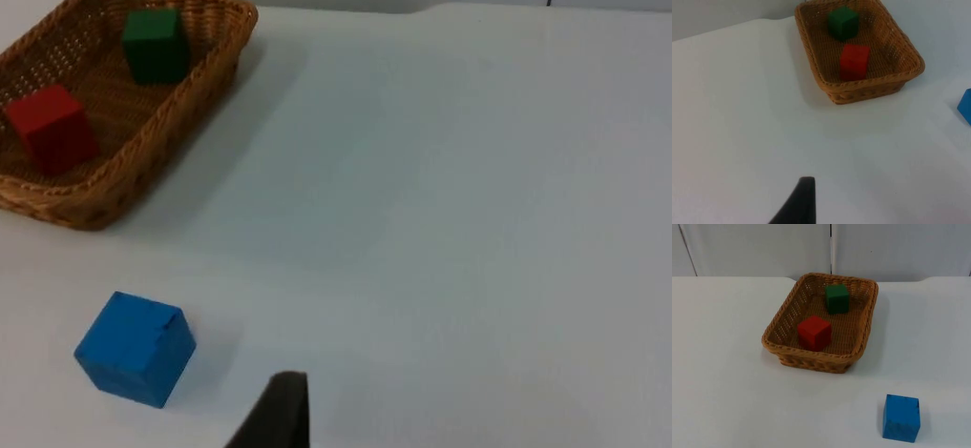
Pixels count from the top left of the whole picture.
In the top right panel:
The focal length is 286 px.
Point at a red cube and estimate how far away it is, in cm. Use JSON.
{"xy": [854, 61], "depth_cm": 51.7}
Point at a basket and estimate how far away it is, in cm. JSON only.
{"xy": [859, 88], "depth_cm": 48.2}
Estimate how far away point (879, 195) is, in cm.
41.7
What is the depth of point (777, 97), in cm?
54.9
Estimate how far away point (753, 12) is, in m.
0.71
